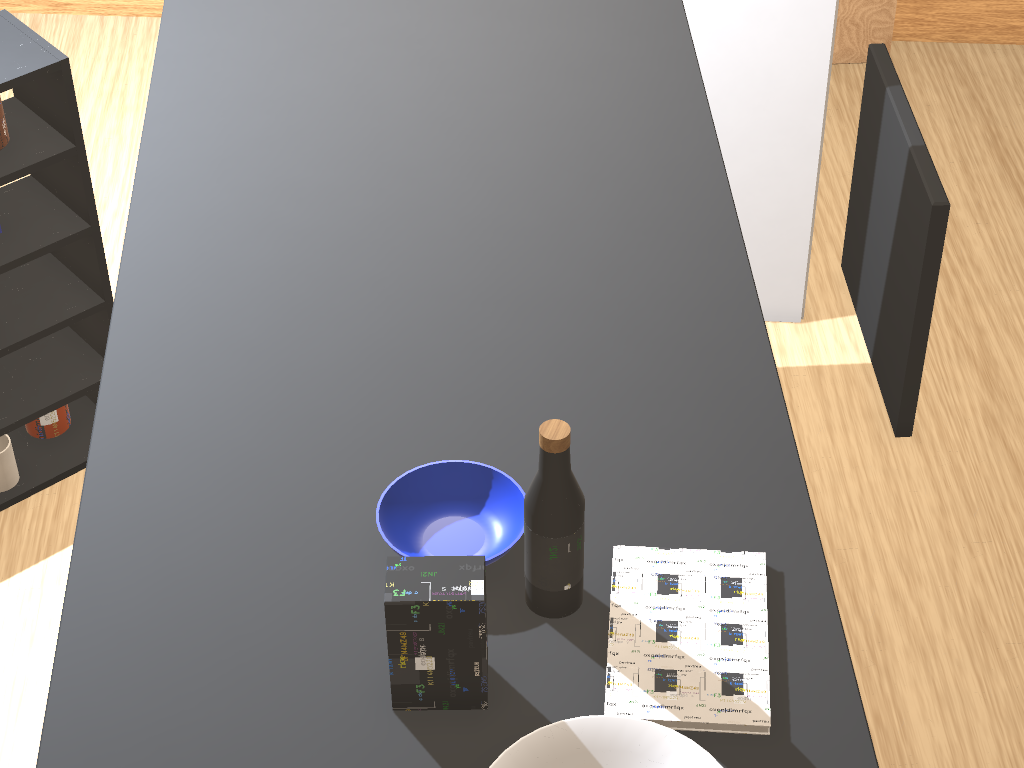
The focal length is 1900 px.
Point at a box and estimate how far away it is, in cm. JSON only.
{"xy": [437, 632], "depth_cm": 177.7}
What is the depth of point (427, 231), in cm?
245.8
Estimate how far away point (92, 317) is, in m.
3.362
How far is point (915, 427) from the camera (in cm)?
350.4
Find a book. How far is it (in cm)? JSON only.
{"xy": [689, 639], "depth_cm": 189.8}
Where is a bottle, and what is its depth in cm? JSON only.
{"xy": [554, 528], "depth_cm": 185.7}
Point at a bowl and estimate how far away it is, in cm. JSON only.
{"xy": [452, 511], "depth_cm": 205.5}
